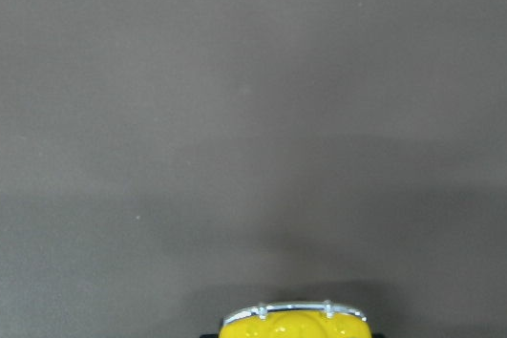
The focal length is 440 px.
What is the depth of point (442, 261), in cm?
18.3
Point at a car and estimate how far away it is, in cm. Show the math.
Position in the image: (293, 322)
Endpoints: (221, 323), (366, 323)
Apparent size = 366 - 221 = 145 px
Actual size ≈ 4.5 cm
Distance from the camera = focal length * actual size / apparent size = 440 * 4.5 / 145 = 13.7 cm
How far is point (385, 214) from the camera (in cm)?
17.6
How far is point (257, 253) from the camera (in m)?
0.176
